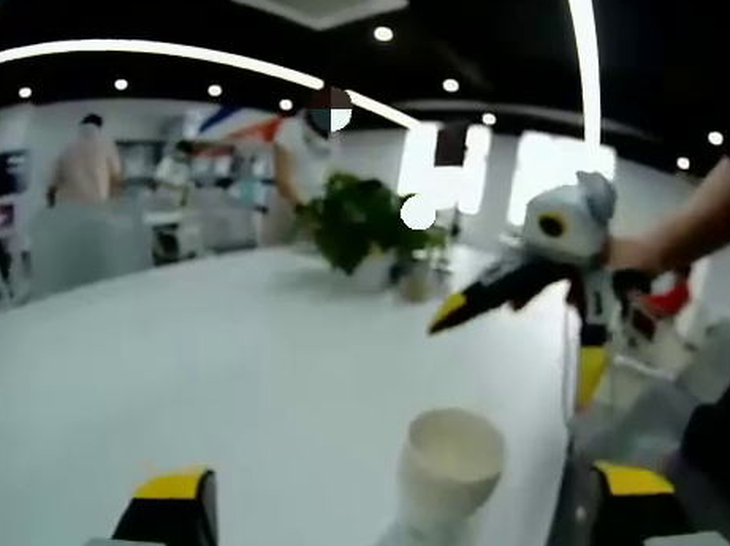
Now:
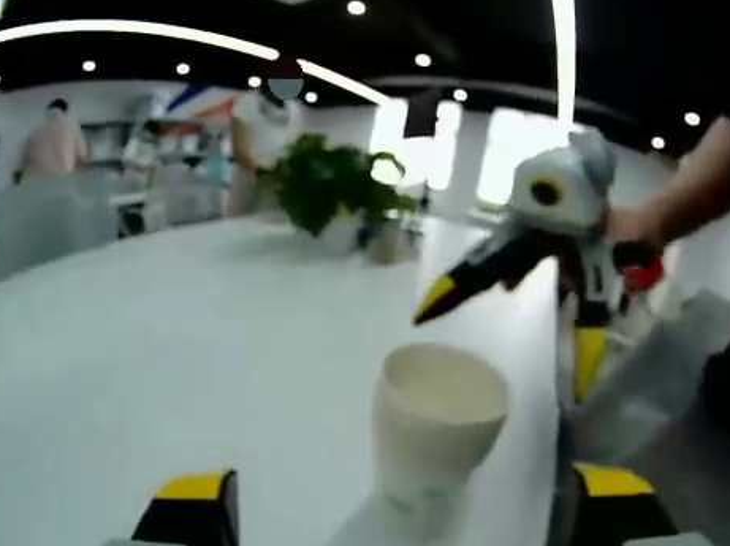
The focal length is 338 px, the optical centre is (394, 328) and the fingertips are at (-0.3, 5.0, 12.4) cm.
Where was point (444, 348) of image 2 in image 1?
[460, 413]
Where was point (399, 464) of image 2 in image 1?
[419, 505]
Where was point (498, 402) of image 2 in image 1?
[496, 461]
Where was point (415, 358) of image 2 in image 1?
[436, 421]
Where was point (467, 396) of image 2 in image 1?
[473, 455]
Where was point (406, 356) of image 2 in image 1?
[429, 422]
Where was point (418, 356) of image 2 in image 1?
[439, 419]
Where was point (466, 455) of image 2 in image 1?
[470, 501]
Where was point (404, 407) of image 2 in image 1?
[425, 465]
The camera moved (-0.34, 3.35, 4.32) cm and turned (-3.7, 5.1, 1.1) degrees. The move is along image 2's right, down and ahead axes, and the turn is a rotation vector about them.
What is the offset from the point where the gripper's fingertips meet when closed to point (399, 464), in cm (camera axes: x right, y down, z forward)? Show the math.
In image 1: (419, 505)
Lens distortion: too large to triangulate
Depth ~ 17.1 cm
Right of the camera ~ 0.3 cm
Down from the camera ~ 7.3 cm
From the fingertips = (right, down, depth) - fingertips = (0.3, 7.3, 17.1) - (-0.3, 5.0, 12.4) = (0.6, 2.3, 4.7) cm
Between the fingers? no
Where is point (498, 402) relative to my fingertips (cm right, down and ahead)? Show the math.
In image 1: (496, 461)
Lens distortion: too large to triangulate
Depth ~ 17.2 cm
Right of the camera ~ 5.6 cm
Down from the camera ~ 4.0 cm
From the fingertips = (right, down, depth) - fingertips = (5.6, 4.0, 17.2) - (-0.3, 5.0, 12.4) = (5.9, -1.0, 4.8) cm
Between the fingers? no
